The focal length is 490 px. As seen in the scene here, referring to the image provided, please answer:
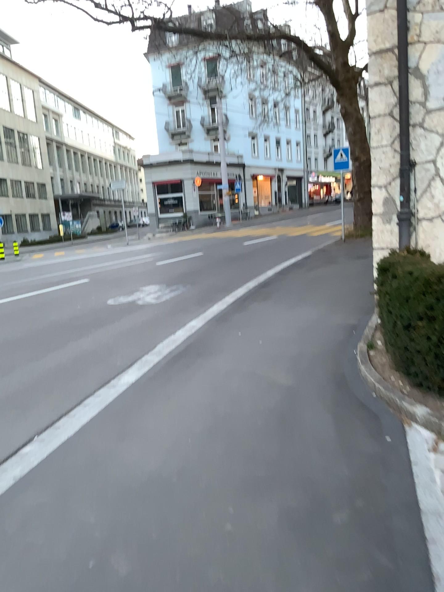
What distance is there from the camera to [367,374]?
3.91 m

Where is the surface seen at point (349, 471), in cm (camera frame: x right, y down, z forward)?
(71, 101, 272)

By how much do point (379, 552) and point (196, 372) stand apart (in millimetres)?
2859

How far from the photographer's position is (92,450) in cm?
340

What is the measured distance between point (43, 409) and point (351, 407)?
8.76ft

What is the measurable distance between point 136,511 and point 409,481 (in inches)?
57.2

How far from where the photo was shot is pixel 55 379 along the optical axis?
4.95 metres

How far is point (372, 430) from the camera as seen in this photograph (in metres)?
3.17

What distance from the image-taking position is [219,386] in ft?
14.2

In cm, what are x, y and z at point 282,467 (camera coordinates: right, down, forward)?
(36, 104, 287)

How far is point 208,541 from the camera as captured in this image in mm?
2303

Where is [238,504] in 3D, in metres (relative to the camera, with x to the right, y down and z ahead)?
(0.09, 1.12, 2.56)

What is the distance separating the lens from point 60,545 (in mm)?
2408

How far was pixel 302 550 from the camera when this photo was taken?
2.16 metres

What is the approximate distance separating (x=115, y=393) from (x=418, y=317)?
9.04 ft

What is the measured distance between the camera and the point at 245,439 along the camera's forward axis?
327 centimetres

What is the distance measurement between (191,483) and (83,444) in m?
1.09
